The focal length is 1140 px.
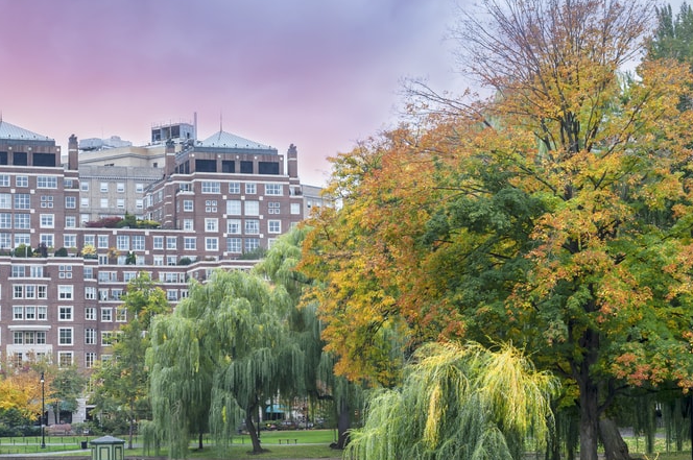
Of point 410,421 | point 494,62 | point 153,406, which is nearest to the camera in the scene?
point 410,421

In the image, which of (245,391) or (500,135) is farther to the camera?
(245,391)

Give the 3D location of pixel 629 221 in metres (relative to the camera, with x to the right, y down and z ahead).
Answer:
(9.38, -0.27, 38.17)

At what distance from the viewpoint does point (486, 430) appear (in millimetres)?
32194

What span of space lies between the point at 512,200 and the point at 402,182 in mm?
3663

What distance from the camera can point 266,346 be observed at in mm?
72411

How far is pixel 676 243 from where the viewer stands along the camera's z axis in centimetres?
3612

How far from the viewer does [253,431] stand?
7629 centimetres

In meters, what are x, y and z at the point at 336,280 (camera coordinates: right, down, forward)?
(-0.38, 1.91, 43.35)

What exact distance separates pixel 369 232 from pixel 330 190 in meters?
7.19

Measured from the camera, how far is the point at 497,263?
38.2 metres

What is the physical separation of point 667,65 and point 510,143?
712cm

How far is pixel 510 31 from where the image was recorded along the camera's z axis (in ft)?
136

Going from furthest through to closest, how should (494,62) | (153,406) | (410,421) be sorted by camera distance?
(153,406) → (494,62) → (410,421)

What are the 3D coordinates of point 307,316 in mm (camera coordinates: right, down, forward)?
(-2502, 5541, 72811)

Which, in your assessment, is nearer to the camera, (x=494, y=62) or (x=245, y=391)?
(x=494, y=62)

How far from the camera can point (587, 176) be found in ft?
121

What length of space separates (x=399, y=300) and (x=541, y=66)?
9.35 meters

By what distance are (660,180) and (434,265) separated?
7.83m

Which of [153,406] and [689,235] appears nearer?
[689,235]

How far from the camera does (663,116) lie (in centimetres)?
3823

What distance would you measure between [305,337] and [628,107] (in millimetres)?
37896

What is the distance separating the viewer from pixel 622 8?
40.3 metres
